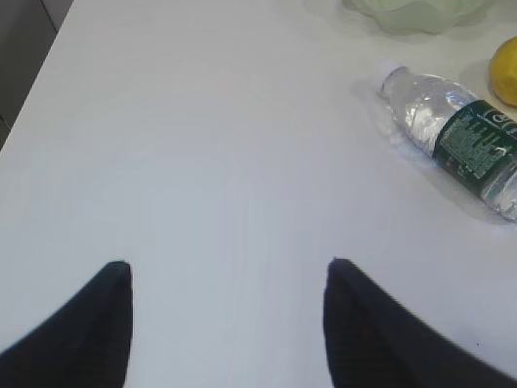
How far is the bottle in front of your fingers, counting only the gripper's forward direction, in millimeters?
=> 248
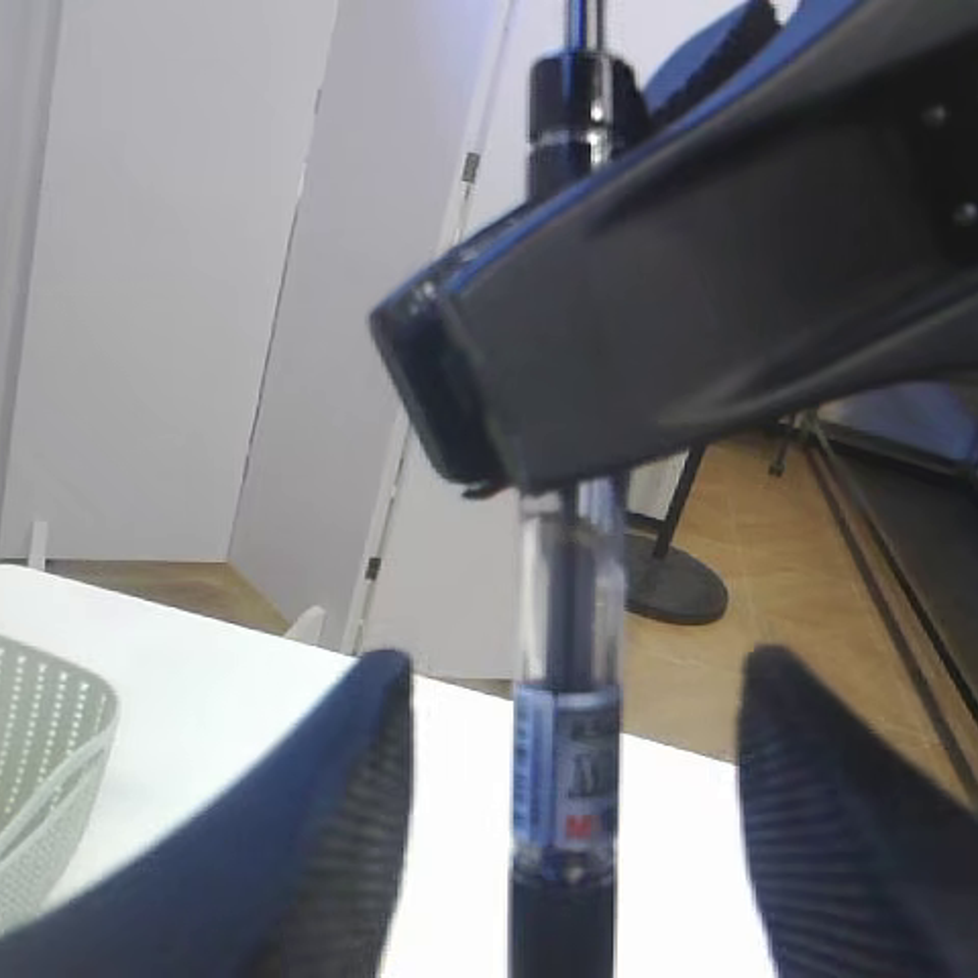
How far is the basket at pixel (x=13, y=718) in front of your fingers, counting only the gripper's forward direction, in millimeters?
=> 288
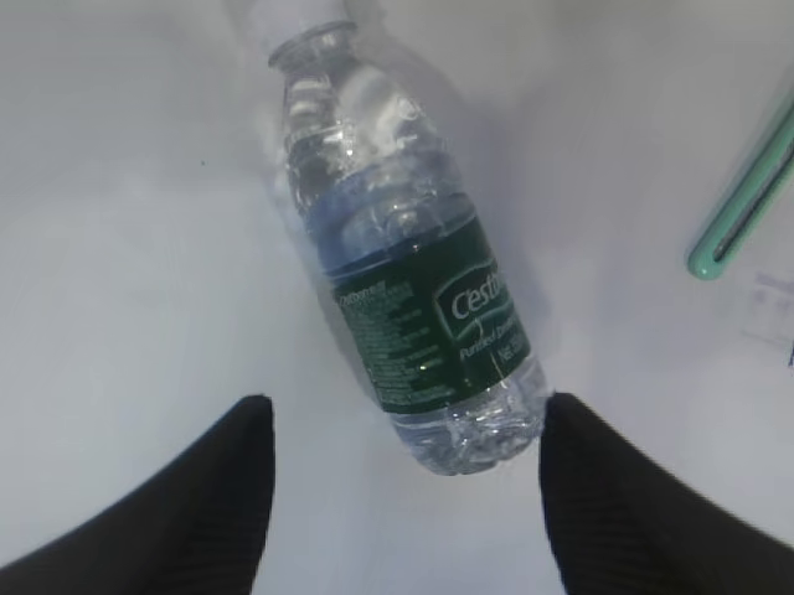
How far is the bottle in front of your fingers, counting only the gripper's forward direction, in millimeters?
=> 95
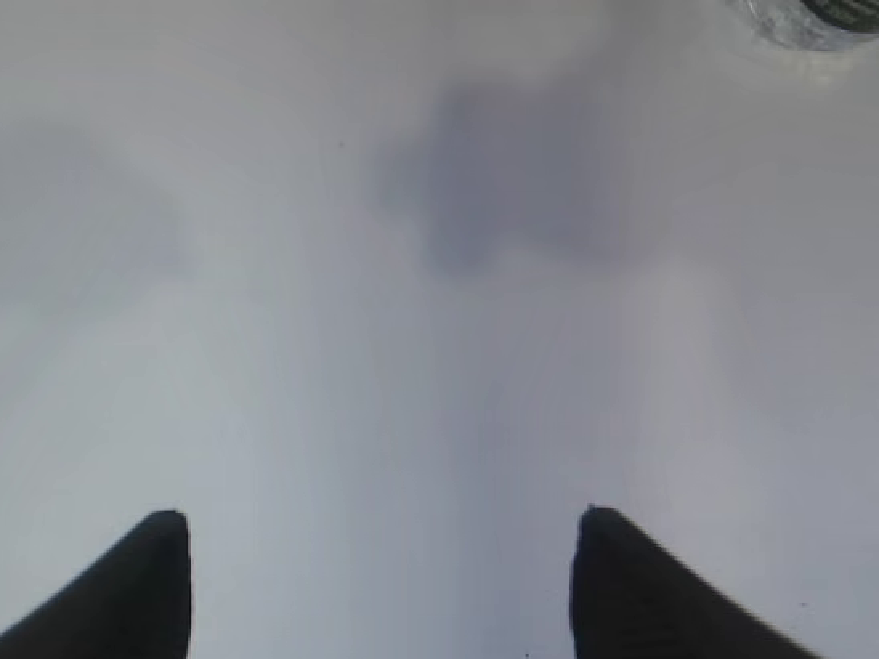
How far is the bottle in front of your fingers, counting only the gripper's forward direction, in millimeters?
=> 183
